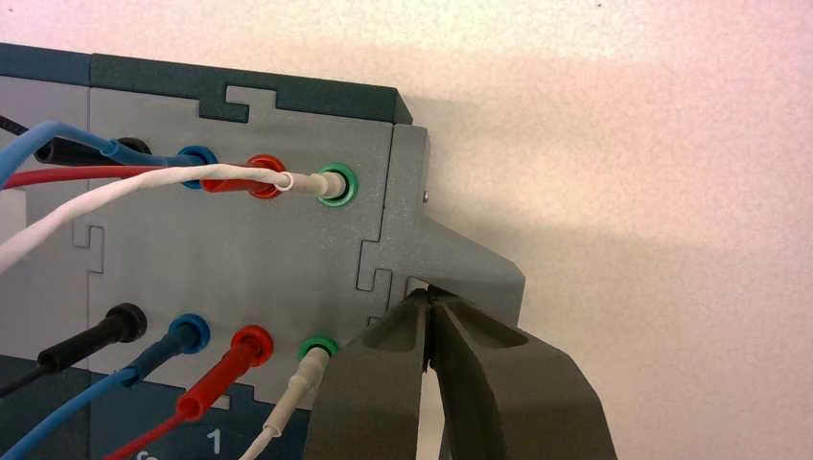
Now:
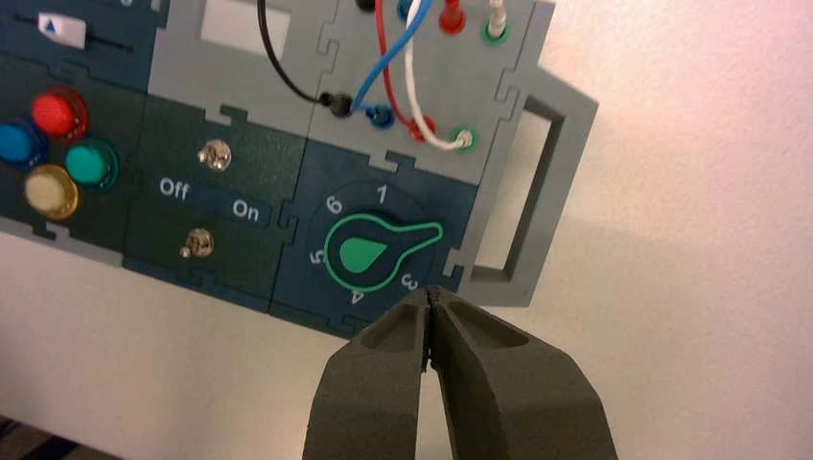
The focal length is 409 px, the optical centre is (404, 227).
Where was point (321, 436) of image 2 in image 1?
on the gripper
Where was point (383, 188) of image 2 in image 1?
[215, 433]
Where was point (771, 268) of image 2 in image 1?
out of view
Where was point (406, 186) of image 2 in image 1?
[248, 424]
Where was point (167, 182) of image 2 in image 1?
out of view
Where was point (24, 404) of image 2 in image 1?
out of view
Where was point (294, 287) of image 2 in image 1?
out of view
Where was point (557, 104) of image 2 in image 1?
[459, 285]
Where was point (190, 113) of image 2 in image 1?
out of view
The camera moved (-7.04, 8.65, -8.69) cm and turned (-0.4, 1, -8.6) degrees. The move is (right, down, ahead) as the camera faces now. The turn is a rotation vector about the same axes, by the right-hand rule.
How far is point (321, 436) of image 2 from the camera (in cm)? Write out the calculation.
In image 1: it moves with the camera, so can't triangulate
Depth: about 6.9 cm
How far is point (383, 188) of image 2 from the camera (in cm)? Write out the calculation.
In image 1: (215, 433)
Lens distortion: small
Without the rotation = (215, 433) rotated by (0.4, -1, 8.6) degrees = (178, 400)
Parallax in y = 400 - 188 = 212 px
Pixels from centre = 400 - 227 = 173 px
Depth = (focal length * move down - pixels from centre * move ahead) / parallax = (409 * 8.65 - 173 * (-8.69)) / 212 = (3537.85 - (-1503.37)) / 212 = 5041.22 / 212 = 23.8 cm
